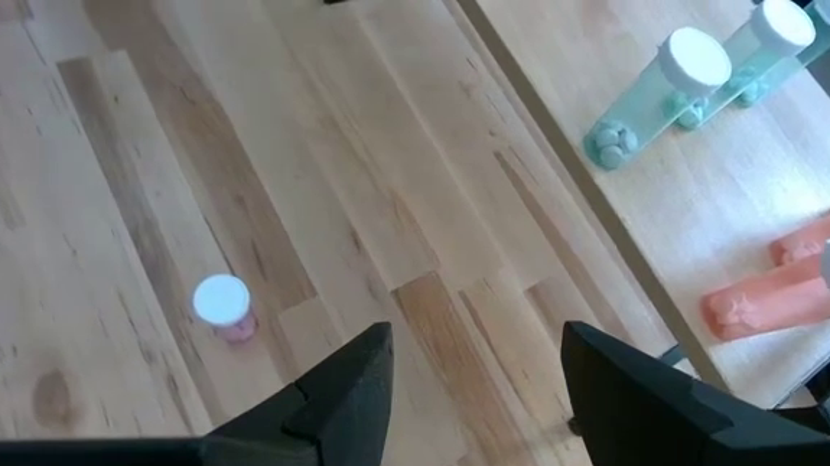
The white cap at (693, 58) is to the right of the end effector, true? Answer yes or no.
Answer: Yes
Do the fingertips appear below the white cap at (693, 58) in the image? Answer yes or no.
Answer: Yes.
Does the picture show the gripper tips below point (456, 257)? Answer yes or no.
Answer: Yes.
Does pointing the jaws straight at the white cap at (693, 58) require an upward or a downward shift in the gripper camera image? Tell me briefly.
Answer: In the picture, up.
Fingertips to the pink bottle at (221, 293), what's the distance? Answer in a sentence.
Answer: Distance is 7 inches.
